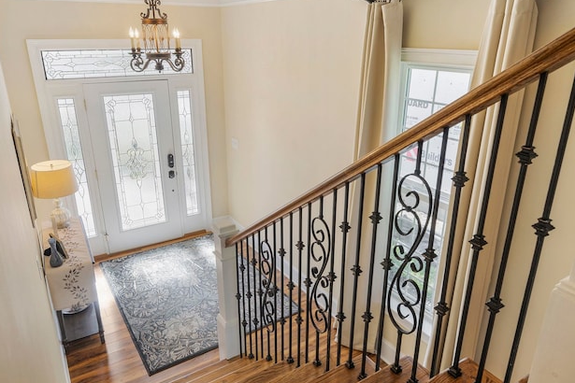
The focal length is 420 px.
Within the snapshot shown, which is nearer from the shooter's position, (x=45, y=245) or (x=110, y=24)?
(x=45, y=245)

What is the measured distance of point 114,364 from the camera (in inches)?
152

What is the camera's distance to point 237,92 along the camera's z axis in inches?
217

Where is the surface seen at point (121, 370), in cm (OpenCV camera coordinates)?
(-150, 161, 379)

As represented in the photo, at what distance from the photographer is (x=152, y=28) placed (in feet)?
13.4

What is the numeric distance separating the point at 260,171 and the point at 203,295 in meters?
1.64

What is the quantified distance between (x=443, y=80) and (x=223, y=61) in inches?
139

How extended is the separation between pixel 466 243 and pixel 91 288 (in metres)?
3.18

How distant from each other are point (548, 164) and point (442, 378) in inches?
53.8

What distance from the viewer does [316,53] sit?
3.91 metres

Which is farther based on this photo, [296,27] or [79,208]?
[79,208]

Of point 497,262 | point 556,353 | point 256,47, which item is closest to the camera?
point 556,353

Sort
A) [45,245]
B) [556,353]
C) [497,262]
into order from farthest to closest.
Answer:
[45,245], [497,262], [556,353]

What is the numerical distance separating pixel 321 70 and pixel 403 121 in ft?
3.50

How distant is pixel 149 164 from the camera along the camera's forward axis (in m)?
5.69

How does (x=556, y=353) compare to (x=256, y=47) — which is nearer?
(x=556, y=353)

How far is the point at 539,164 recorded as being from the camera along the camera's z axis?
224 centimetres

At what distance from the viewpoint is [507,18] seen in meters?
2.12

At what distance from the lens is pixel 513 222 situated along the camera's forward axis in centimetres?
125

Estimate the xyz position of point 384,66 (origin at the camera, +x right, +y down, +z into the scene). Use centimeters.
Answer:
(70, -90, 301)

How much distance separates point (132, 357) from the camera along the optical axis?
396 cm

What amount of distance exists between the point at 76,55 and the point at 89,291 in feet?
9.03

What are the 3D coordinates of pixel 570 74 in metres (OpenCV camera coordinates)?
(1.38, -0.57, 2.03)
